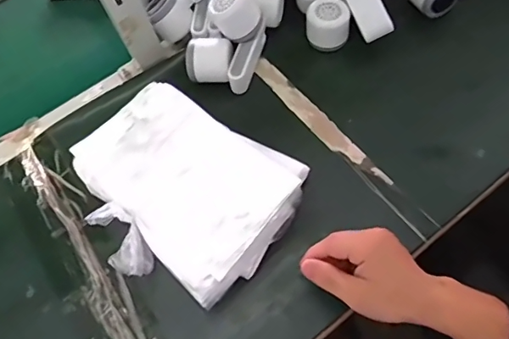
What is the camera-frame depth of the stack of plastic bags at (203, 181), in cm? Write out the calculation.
Edge pixels: (70, 148), (261, 262)
True size parallel to the image plane ≈ 24.9 cm
Size in pixels = √((261 − 70)² + (262 − 148)²) = 222 px
Focal length ≈ 480 px
Depth = focal length × true size / size in pixels = 480 × 24.9 / 222 = 53.8 cm
